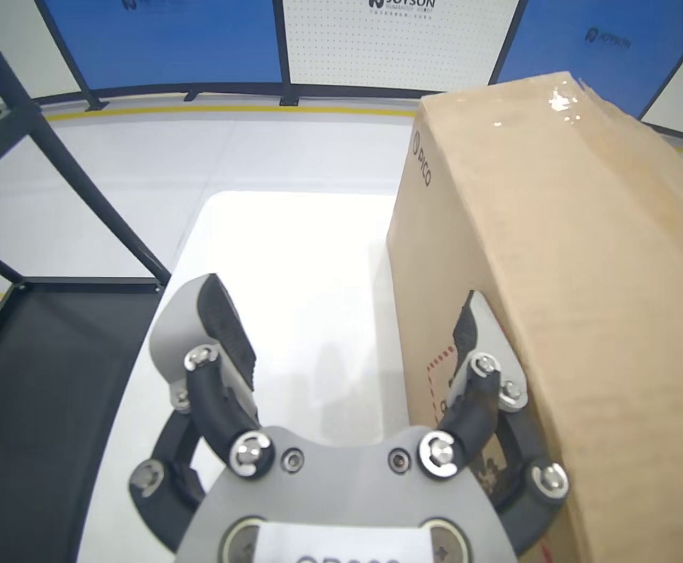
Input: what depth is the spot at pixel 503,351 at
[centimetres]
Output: About 9 centimetres.
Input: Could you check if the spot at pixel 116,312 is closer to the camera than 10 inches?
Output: No.
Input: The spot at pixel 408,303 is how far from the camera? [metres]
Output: About 0.23 metres.
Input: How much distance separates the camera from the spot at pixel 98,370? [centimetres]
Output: About 42 centimetres.
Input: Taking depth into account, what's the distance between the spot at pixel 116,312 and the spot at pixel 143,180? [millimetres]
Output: About 1188 millimetres.
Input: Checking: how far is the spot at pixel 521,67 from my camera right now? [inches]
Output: About 67 inches.
